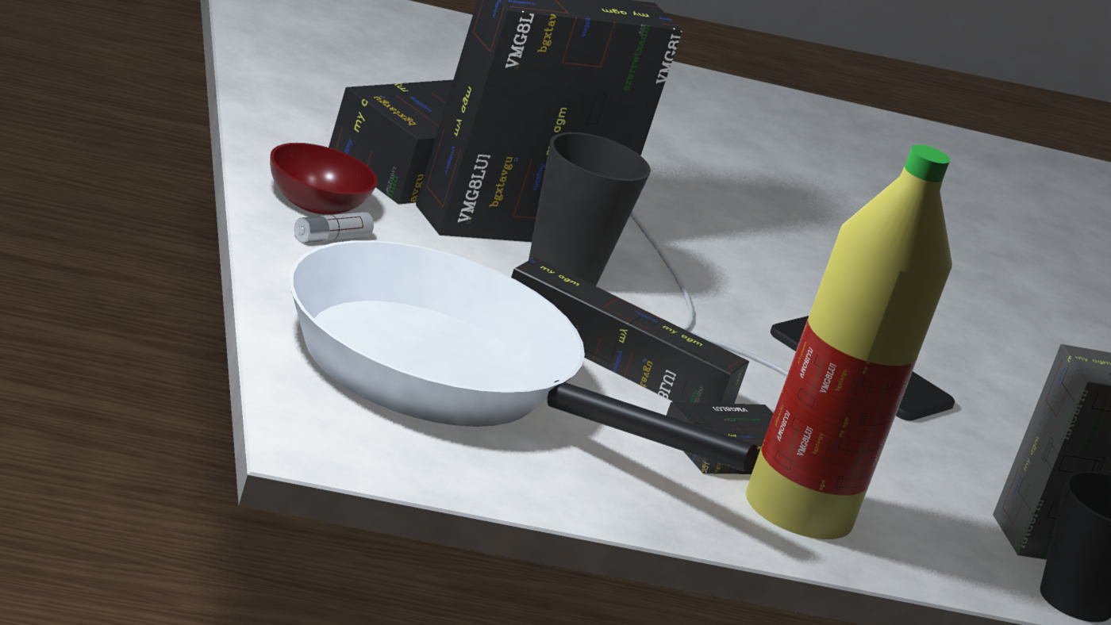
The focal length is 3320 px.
What distance is the box seen at (538, 98) from the camera at, in cm? Answer: 282 cm
Taking depth into account, what's the distance between the pan seen at (461, 344) and the bottle seen at (855, 356), in cm? Answer: 35 cm
Give me the range from the camera to the bottle seen at (855, 356). [cm] Answer: 248 cm
how far point (1047, 234) from point (556, 367)
[cm] Answer: 82 cm
How far away does the pan seen at (461, 344) sit from the point where this was shot, in cm? Answer: 266 cm
